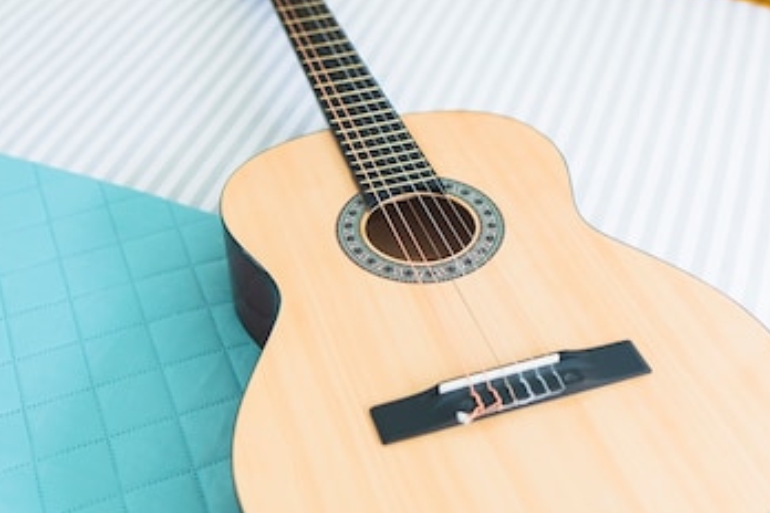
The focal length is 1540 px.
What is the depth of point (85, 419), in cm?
115.7
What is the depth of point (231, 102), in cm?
143.1
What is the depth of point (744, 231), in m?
1.29
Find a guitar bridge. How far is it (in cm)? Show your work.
Pixel: (505, 390)
Edges: (375, 425), (640, 354)
Apparent span = √((640 - 375)² + (425 - 354)²) = 274 px
True span ≈ 18.8 cm
Distance = focal length · true span / apparent span = 1540 · 18.8 / 274 = 105.7 cm
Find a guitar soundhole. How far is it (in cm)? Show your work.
Pixel: (423, 233)
Edges: (341, 239), (503, 226)
Apparent span = √((503 - 341)² + (239 - 226)²) = 163 px
True span ≈ 12.5 cm
Distance = focal length · true span / apparent span = 1540 · 12.5 / 163 = 118.1 cm
